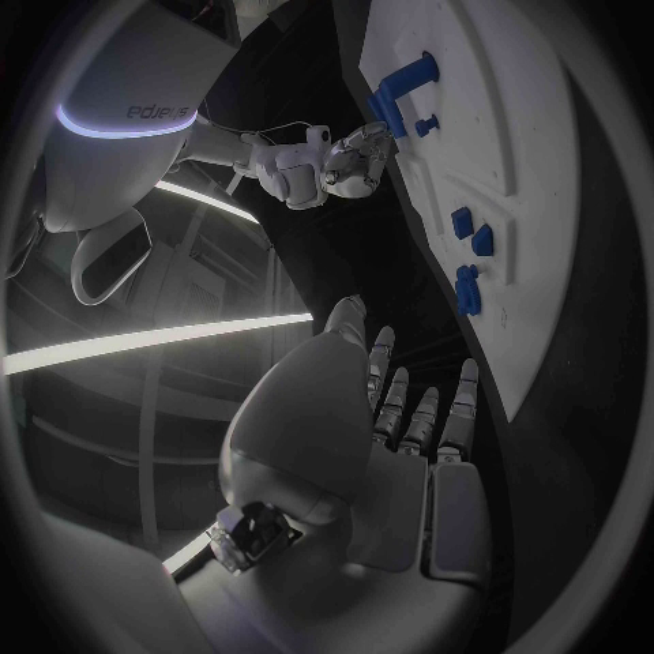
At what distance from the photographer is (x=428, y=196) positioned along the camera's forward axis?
0.22m

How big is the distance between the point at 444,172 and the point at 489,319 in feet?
0.47

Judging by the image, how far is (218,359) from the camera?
2.06m

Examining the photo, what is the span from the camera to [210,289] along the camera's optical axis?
2.29m

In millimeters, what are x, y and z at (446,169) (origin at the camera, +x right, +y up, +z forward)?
(120, 129, 142)

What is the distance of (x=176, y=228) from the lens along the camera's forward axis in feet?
6.65

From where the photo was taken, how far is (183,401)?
134.1 cm

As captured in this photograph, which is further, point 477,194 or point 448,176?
point 448,176

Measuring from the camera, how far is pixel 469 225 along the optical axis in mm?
131

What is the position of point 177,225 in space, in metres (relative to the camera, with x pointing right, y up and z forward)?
(-2.220, 1.192, 2.035)

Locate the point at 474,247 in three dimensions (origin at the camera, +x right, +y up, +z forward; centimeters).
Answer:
(11.3, 5.0, 11.4)

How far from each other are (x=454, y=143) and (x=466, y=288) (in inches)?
5.66

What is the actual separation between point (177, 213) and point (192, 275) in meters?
0.87

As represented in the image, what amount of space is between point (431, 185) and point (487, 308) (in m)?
0.15

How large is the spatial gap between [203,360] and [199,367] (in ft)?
0.28

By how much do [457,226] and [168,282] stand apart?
2.90m

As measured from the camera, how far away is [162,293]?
1.84 metres

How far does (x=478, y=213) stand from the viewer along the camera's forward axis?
0.11 metres

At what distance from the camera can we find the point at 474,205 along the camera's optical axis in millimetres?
112
